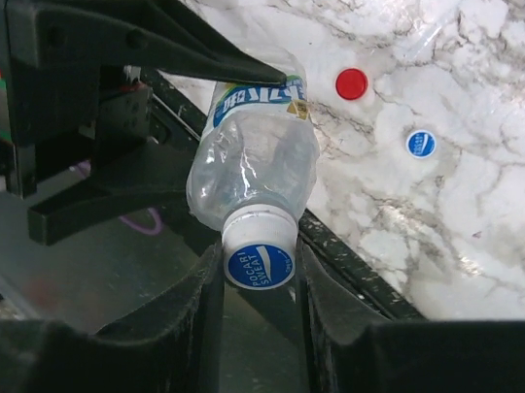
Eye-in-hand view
Q: Find the bottle in the image. Is the red cap at [351, 81] to the right or left of it?
A: Right.
Q: Is the red cap at [351, 81] narrower than 5.4 cm or not?
A: Yes.
Q: The red cap at [351, 81] stays where it is. Does the bottle need to move up or down in the image to get there?
A: Up.
